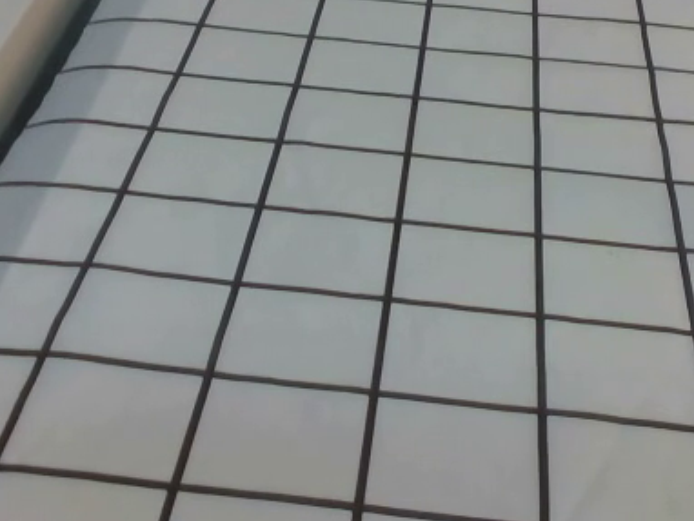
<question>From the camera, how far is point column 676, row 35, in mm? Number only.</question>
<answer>481</answer>
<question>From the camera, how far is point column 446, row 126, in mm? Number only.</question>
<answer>423</answer>
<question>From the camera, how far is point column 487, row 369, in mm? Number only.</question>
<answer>332</answer>
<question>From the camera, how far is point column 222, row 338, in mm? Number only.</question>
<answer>337</answer>
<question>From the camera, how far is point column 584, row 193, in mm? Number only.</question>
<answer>396</answer>
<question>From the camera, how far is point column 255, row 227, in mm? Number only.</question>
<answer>376</answer>
